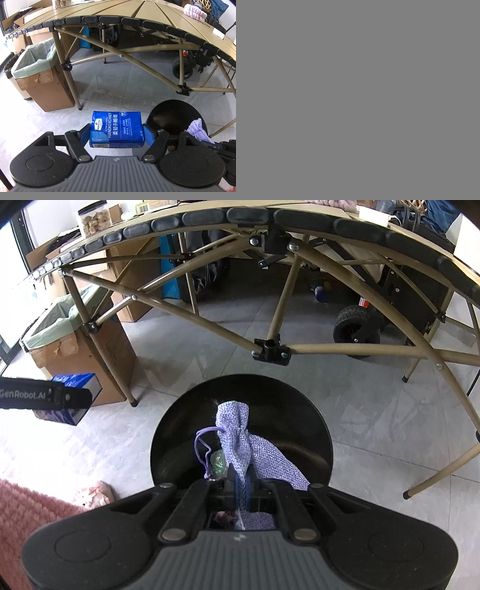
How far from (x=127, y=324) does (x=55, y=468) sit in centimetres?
71.6

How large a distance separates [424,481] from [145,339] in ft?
3.420

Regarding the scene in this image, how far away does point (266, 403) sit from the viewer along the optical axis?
0.340 m

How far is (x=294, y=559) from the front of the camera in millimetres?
45

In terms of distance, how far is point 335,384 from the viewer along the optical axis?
2.092 ft

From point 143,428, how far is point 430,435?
885 millimetres

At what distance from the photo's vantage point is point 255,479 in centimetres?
11.0

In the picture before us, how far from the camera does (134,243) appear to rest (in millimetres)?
626

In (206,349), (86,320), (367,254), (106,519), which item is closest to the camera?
(106,519)

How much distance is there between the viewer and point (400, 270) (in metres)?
0.359

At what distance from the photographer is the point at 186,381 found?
673mm

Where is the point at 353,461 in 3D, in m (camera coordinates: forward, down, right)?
(0.505, 0.115, 0.284)

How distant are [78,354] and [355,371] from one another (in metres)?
0.828

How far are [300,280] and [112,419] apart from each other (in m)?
1.133

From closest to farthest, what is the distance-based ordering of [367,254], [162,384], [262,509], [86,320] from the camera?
[262,509] < [86,320] < [367,254] < [162,384]

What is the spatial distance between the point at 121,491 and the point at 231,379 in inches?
16.72

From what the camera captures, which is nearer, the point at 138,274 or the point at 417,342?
the point at 417,342

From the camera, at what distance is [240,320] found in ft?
2.749

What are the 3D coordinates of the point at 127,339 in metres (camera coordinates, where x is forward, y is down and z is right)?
(0.675, -0.269, -0.397)

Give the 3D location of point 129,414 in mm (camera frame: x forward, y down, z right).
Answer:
(620, -6, -339)

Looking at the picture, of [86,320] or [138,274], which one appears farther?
[138,274]

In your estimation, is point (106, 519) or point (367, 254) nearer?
point (106, 519)

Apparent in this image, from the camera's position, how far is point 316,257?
0.148 metres
